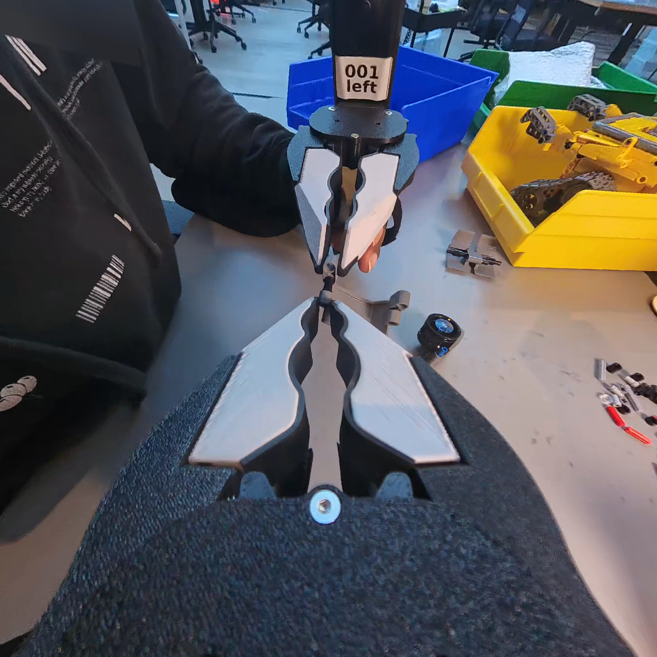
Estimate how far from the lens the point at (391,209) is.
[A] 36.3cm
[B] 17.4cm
[B] 17.4cm
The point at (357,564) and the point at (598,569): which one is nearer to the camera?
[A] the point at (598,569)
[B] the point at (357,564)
[B] the point at (357,564)
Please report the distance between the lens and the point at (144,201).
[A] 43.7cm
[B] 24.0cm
[B] 24.0cm
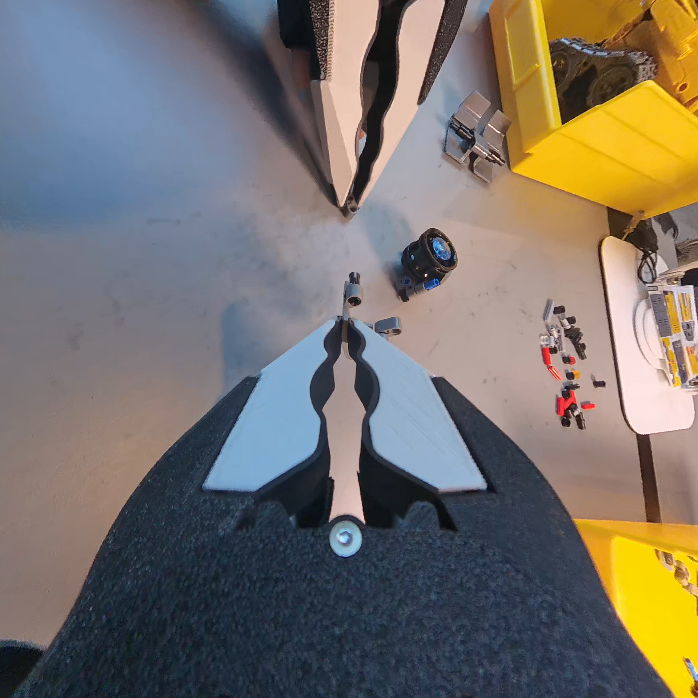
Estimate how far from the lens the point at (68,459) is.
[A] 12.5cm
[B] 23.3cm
[A] 12.5cm
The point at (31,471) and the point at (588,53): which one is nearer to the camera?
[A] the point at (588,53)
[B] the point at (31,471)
[B] the point at (31,471)
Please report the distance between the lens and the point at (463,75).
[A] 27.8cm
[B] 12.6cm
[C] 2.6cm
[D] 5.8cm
[A] 27.8cm
